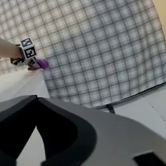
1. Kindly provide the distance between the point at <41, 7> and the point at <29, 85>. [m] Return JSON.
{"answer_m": 0.565}
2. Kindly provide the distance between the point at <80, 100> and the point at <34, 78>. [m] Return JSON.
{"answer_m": 0.451}
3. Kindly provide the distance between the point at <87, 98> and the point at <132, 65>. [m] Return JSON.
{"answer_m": 0.402}
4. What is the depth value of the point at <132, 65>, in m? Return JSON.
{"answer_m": 0.775}
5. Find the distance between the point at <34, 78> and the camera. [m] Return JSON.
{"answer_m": 0.518}
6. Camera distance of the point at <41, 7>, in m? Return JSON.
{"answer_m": 0.567}
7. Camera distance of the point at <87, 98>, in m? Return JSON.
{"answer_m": 0.865}
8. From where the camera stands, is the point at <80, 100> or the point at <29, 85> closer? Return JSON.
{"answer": "point at <29, 85>"}
